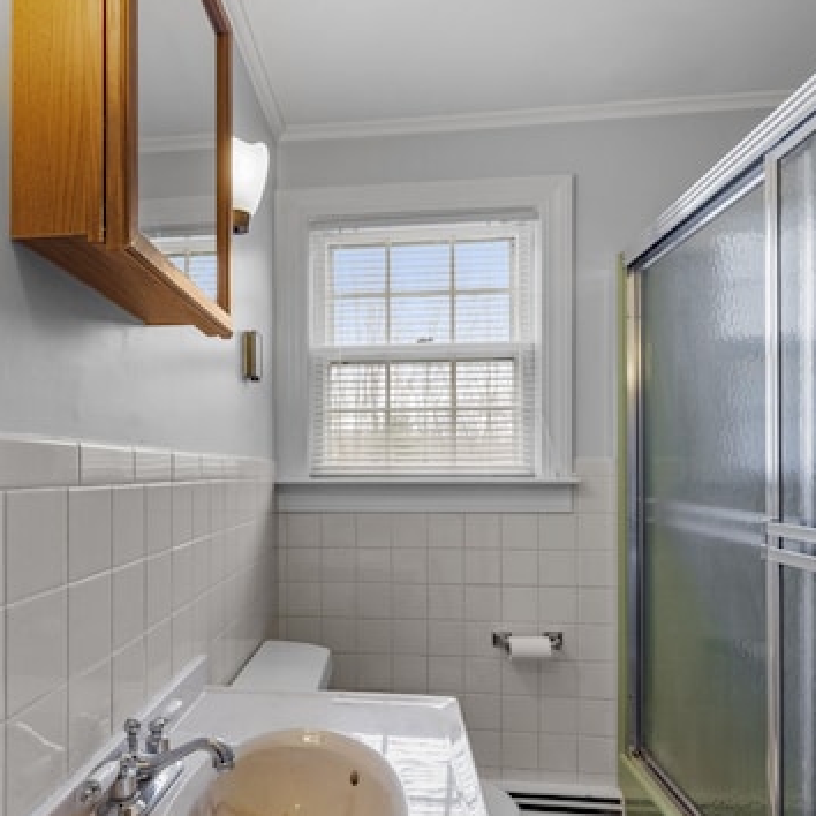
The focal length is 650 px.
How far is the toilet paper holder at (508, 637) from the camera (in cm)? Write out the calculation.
Opposite edges: (491, 642), (564, 641)
True span: about 22.6 cm
Span in the image = sqrt((564 - 491)^2 + (642 - 641)^2) = 73 px
Distance from the camera = focal length * true span / span in the image = 650 * 22.6 / 73 = 201.2 cm
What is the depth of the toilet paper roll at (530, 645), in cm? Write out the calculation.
Opposite edges: (508, 647), (553, 646)
True span: about 13.7 cm
Span in the image = sqrt((553 - 508)^2 + (647 - 646)^2) = 45 px
Distance from the camera = focal length * true span / span in the image = 650 * 13.7 / 45 = 197.9 cm
